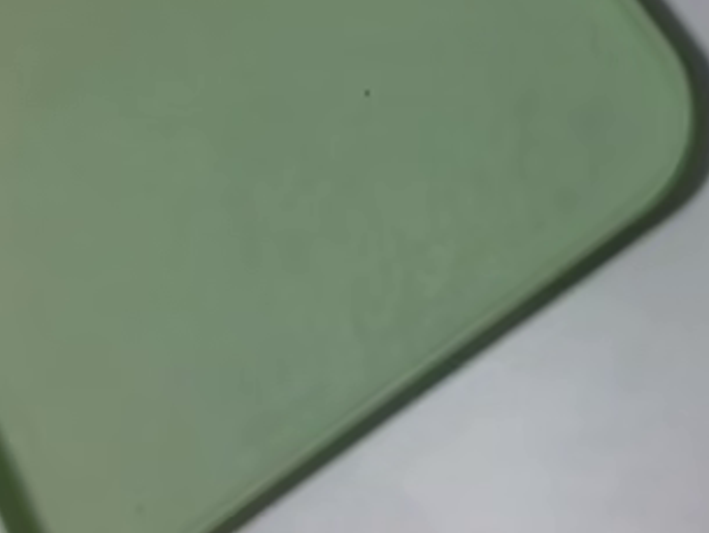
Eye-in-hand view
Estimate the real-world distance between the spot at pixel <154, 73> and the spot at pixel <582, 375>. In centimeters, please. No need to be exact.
18 cm or so.
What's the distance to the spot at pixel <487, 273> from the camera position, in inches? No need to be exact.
Roughly 17 in.
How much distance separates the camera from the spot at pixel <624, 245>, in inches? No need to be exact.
Roughly 16 in from the viewpoint.
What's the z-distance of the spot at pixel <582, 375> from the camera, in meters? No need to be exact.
About 0.41 m from the camera.
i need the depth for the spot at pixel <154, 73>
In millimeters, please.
That's 479 mm.
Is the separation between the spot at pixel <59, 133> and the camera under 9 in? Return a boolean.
False
